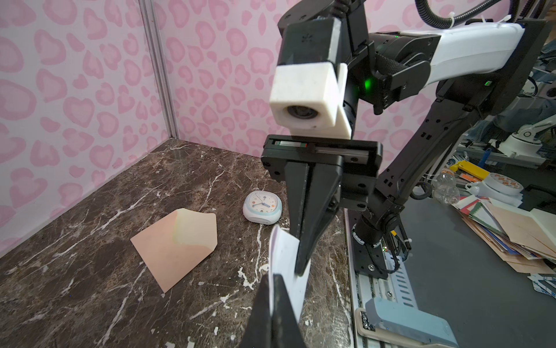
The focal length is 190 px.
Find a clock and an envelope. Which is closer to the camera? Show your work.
Clock: at (262, 208), depth ≈ 51.4 cm
Envelope: at (178, 240), depth ≈ 44.9 cm
Compare the depths: 44.9 < 51.4
Answer: envelope
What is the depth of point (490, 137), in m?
0.999
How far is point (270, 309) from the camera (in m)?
0.070
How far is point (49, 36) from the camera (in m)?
0.432
